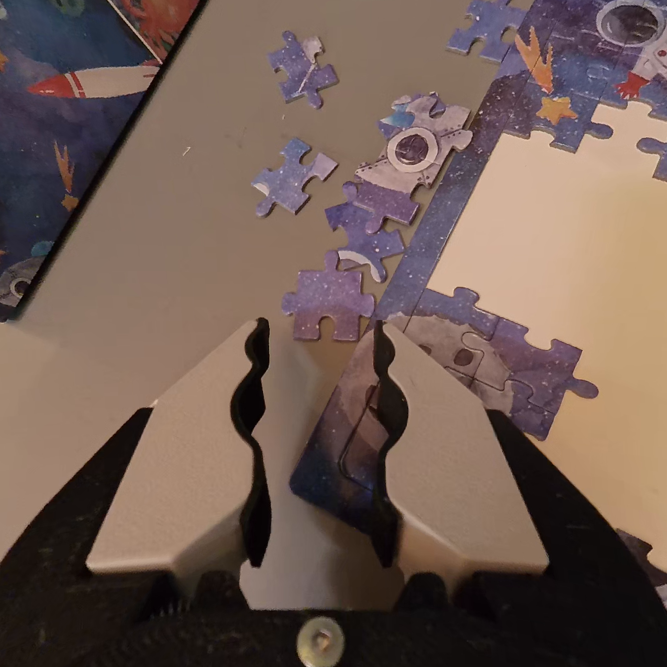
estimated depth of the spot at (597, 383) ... 14.9 centimeters
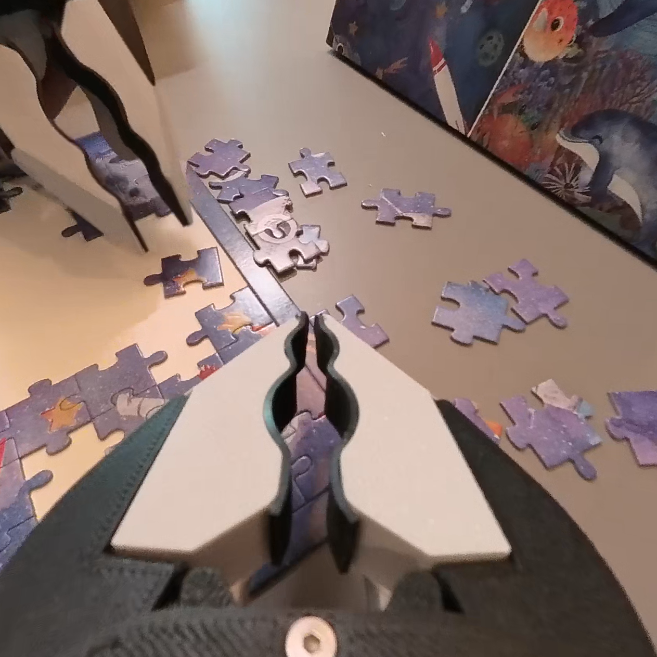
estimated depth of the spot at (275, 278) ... 22.4 centimeters
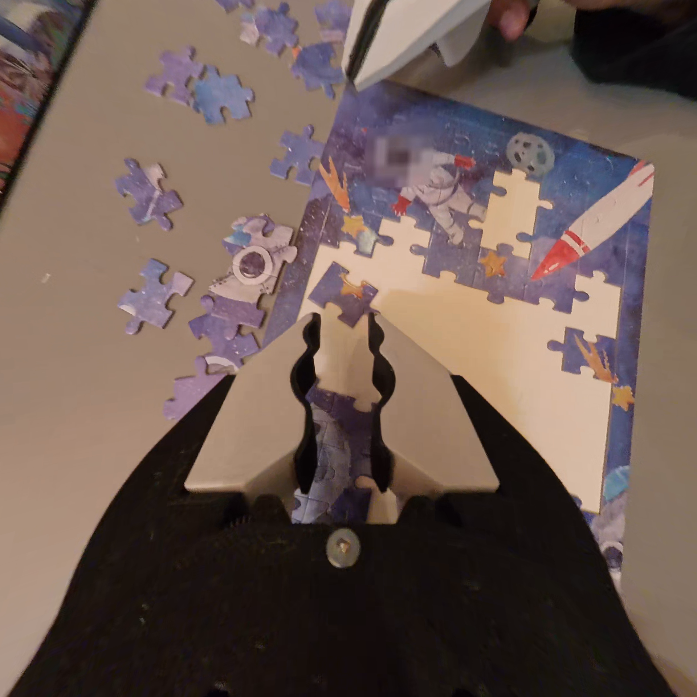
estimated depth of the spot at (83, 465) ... 14.3 centimeters
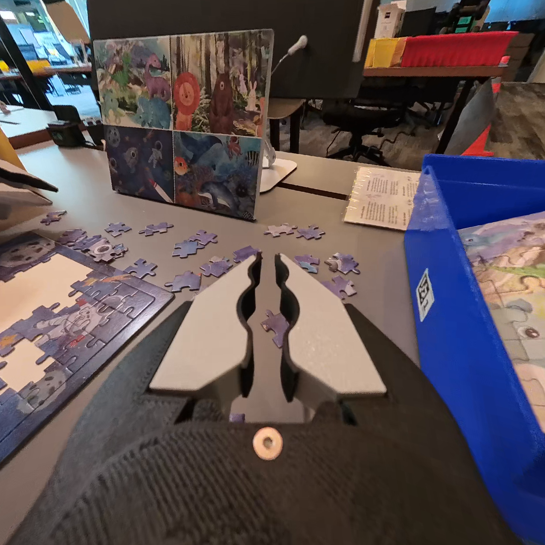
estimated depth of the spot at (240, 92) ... 31.9 centimeters
